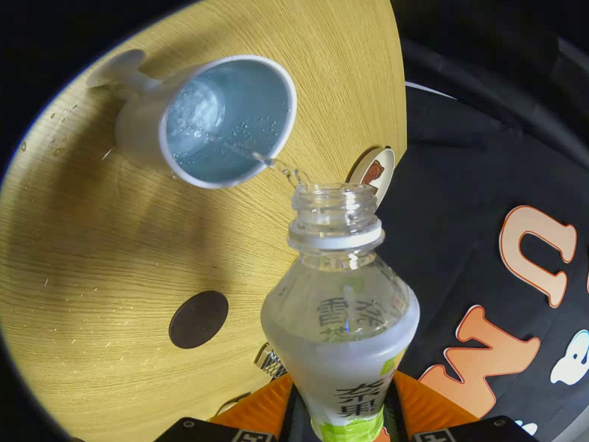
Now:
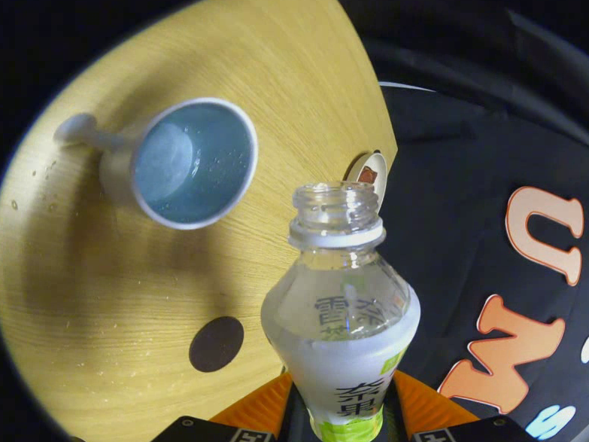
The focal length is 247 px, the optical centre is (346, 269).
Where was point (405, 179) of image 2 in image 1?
[408, 180]
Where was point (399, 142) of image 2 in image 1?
[409, 142]
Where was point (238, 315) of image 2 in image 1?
[225, 291]
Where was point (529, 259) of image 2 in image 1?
[516, 276]
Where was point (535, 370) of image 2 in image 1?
[504, 383]
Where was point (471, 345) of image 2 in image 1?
[447, 352]
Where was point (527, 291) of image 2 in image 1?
[509, 307]
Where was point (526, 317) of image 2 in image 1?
[504, 331]
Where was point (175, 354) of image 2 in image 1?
[155, 326]
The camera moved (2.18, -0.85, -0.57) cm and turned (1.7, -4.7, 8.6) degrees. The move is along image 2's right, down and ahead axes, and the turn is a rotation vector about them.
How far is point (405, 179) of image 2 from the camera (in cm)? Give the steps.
In image 1: (408, 180)
Lens distortion: too large to triangulate
Depth by eye ~ 69.1 cm
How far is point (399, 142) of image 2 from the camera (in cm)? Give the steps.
In image 1: (409, 142)
Lens distortion: too large to triangulate
Depth by eye ~ 72.9 cm
